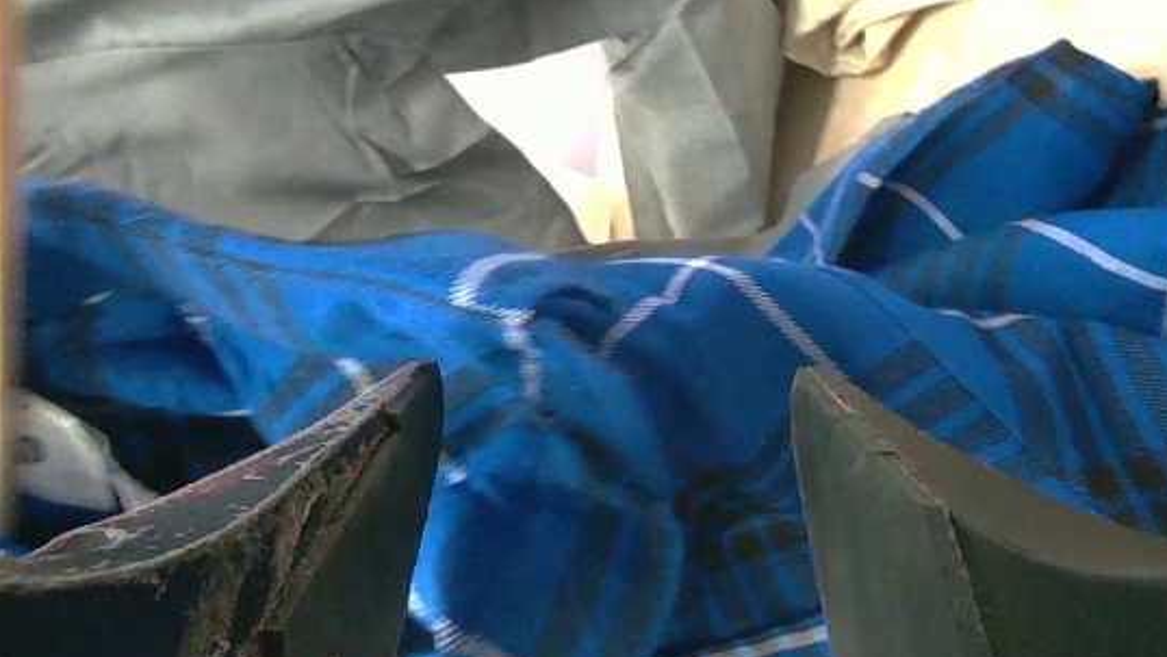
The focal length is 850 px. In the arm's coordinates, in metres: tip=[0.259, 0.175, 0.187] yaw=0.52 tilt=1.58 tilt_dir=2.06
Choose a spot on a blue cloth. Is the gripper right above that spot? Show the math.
Blue cloth: at (1070, 272)
Spot straight below the gripper: (618, 393)
Gap right in the picture ~ 0.018 m
Gap up in the picture ~ 0.051 m
Picture right, in the arm's axes = (cos(yaw), sin(yaw)) = (cos(0.52), sin(0.52)) = (0.868, 0.497)
Picture up, in the arm's axes = (-sin(yaw), cos(yaw)) = (-0.497, 0.868)
Move = gap right * picture right + gap up * picture up = 0.018 * (0.868, 0.497) + 0.051 * (-0.497, 0.868) = (-0.010, 0.053) m
Goal = tip + move = (0.259, 0.175) + (-0.010, 0.053) = (0.249, 0.228) m
Length of the move = sqrt((-0.010)**2 + 0.053**2) = 0.054 m
Lined up (within 0.02 m)? 0.054 >= 0.02, so no
